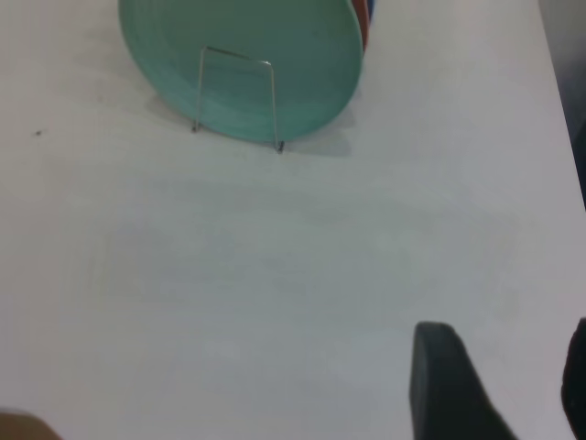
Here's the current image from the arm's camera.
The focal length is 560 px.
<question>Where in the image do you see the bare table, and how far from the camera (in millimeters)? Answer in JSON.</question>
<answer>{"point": [276, 274], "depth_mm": 473}</answer>
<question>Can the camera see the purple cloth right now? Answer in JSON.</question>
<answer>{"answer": false}</answer>
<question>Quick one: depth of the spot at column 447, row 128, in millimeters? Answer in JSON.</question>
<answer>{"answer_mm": 573}</answer>
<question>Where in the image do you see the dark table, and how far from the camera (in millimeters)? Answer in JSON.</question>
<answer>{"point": null, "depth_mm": null}</answer>
